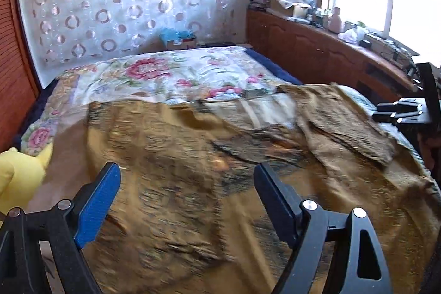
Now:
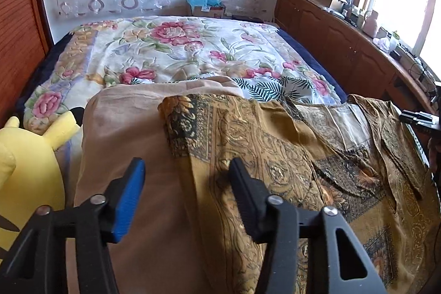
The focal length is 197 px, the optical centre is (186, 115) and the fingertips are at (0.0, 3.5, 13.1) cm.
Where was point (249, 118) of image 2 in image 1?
[149, 113]
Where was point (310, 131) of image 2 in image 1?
[214, 118]
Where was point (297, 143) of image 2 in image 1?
[199, 128]
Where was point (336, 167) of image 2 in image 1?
[238, 143]
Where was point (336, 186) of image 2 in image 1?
[235, 157]
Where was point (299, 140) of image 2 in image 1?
[201, 126]
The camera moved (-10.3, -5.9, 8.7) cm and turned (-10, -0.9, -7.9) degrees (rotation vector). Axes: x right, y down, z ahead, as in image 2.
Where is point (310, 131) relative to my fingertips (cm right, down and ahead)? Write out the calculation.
In image 1: (214, 118)
Lens distortion: too large to triangulate
Depth by eye ≈ 20.6 cm
Right of the camera ≈ 15.4 cm
Down from the camera ≈ 1.9 cm
Offset = (right, down, depth) - fingertips = (15.4, 1.9, 20.6) - (0.0, 3.5, 13.1) = (15.4, -1.6, 7.5) cm
Between the fingers? no
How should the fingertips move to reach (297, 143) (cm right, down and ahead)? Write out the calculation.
In image 1: (199, 128)
Lens distortion: too large to triangulate
Depth by eye ≈ 19.7 cm
Right of the camera ≈ 12.7 cm
Down from the camera ≈ 3.2 cm
Offset = (right, down, depth) - fingertips = (12.7, 3.2, 19.7) - (0.0, 3.5, 13.1) = (12.7, -0.3, 6.6) cm
Between the fingers? no
